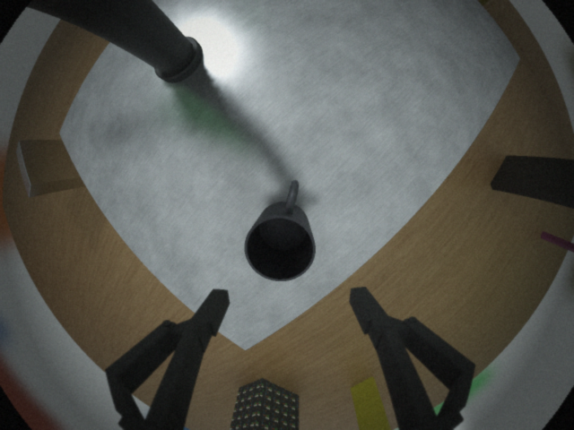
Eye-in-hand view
> What is the Euclidean distance between the point at <256, 192> and the mug at <281, 240>? I need it in centimeters.
8.3
> What is the Euclidean distance between the point at <229, 221> and the point at <240, 133>? I need it in centimeters.
13.7
> What is the Euclidean distance between the point at <468, 267> and the point at <203, 109>? I need it in centimeters.
198.6
> What is the Euclidean distance between the point at <402, 316> and the point at <481, 99>? I need it in centimeters.
157.0
> I wonder if the point at <468, 267> is further away from the camera than the mug at <281, 240>.
Yes
> How far back from the lens is the point at <481, 99>? I need it in centimeters.
24.8
> Work out which of the point at <402, 316> and the point at <240, 133> is closer to the camera.
point at <240, 133>
> Guess how far the point at <203, 109> is from the lens. I need it in centimeters.
27.9
